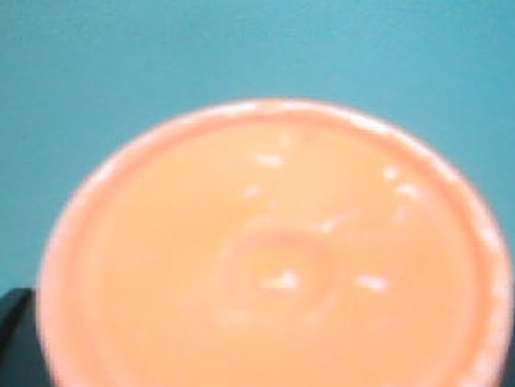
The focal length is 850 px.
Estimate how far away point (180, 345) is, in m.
0.086
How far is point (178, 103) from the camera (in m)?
1.556
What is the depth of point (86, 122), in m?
1.529
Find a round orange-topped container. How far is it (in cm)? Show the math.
Location: (276, 290)
Endpoints: (40, 323), (510, 323)
Apparent span = 510 - 40 = 470 px
Actual span ≈ 4.9 cm
Distance = focal length × actual span / apparent span = 850 × 4.9 / 470 = 8.9 cm
